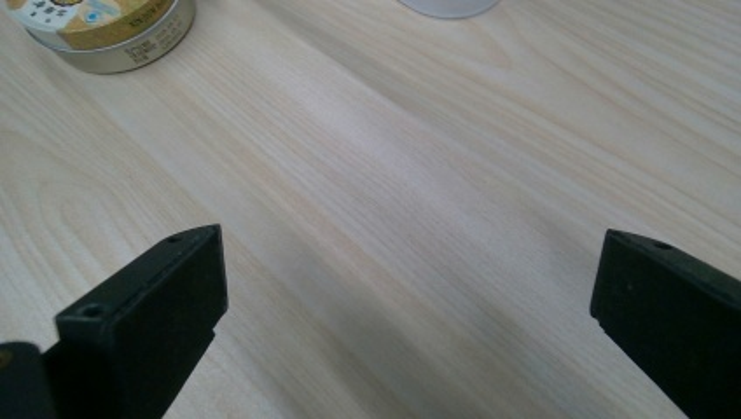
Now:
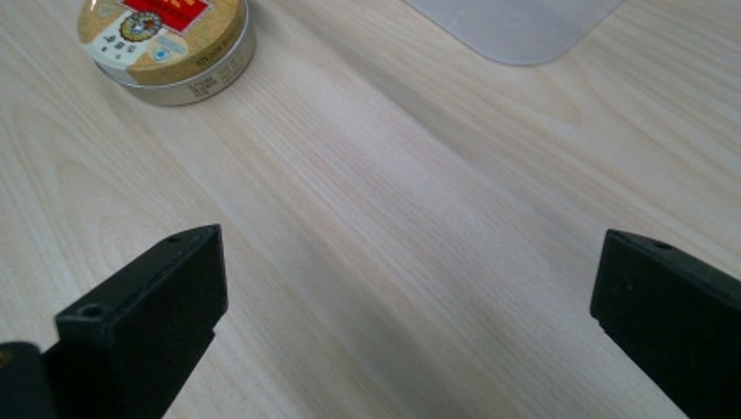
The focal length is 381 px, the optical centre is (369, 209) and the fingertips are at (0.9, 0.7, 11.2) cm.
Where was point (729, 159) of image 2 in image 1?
[649, 94]
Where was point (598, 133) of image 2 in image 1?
[528, 76]
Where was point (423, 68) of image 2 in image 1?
[360, 26]
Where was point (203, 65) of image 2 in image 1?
[138, 27]
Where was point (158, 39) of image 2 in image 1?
[89, 2]
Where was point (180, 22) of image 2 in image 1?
out of view
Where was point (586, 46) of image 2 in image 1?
out of view
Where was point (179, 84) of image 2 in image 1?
[114, 47]
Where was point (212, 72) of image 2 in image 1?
[148, 35]
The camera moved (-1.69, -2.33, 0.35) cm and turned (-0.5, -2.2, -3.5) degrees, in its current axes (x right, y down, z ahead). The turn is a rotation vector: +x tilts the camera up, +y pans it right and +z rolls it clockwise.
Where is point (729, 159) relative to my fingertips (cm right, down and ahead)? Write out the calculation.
Match in image 1: (649, 94)
Lens distortion: small
With the camera's turn undone = (649, 94) rotated by (0.5, 2.2, 3.5) degrees = (680, 105)
Shift in y = 105 − 159 = -54 px
Pixels from centre = 105 − 209 = -104 px
Depth = (focal length × move down − pixels from centre × move ahead) / shift = (381 × (-2.33) − (-104) × 0.35) / (-54) = (-887.73 − (-36.4)) / (-54) = -851.33 / (-54) = 15.8 cm
Right of the camera ≈ 15.1 cm
Down from the camera ≈ -2.1 cm
Offset = (right, down, depth) − fingertips = (15.1, -2.1, 15.8) − (0.9, 0.7, 11.2) = (14.2, -2.8, 4.6) cm
Would closing now pinch that exact spot? no
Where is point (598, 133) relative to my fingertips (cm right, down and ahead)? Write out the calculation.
Match in image 1: (528, 76)
Lens distortion: small
With the camera's turn undone = (528, 76) rotated by (0.5, 2.2, 3.5) degrees = (554, 81)
Shift in y = 81 − 133 = -52 px
Pixels from centre = 81 − 209 = -128 px
Depth = (focal length × move down − pixels from centre × move ahead) / shift = (381 × (-2.33) − (-128) × 0.35) / (-52) = (-887.73 − (-44.8)) / (-52) = -842.93 / (-52) = 16.2 cm
Right of the camera = (x − centre x) × depth / focal length = (598 − 369) × 16.2 / 381 = 9.7 cm
Down from the camera = (y − centre y) × depth / focal length = (133 − 209) × 16.2 / 381 = -3.2 cm
Offset = (right, down, depth) − fingertips = (9.7, -3.2, 16.2) − (0.9, 0.7, 11.2) = (8.8, -3.9, 5.0) cm
Would closing now pinch that exact spot? no
